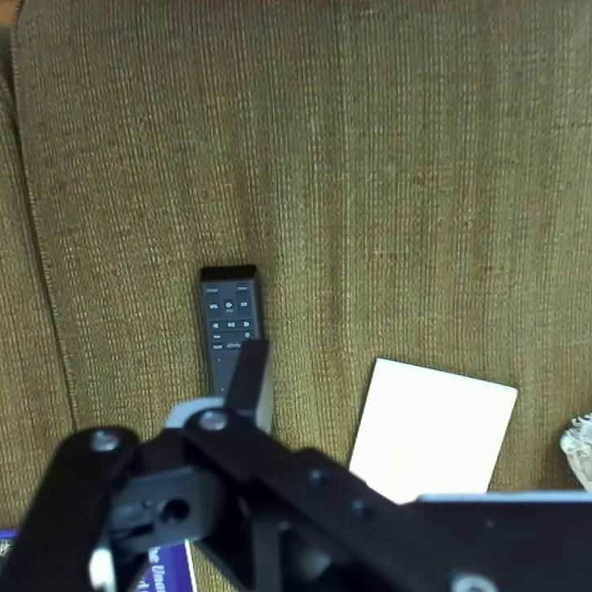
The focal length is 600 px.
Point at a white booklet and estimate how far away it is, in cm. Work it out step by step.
Position in the image: (432, 428)
Edges: (360, 421), (498, 455)
Span in pixels = √((498 − 360)² + (455 − 421)²) = 142 px
Real span ≈ 12.6 cm
Depth = focal length × real span / span in pixels = 600 × 12.6 / 142 = 53.2 cm
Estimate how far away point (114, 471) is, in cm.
9.9
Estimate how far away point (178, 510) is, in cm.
11.4
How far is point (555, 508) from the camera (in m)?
0.093
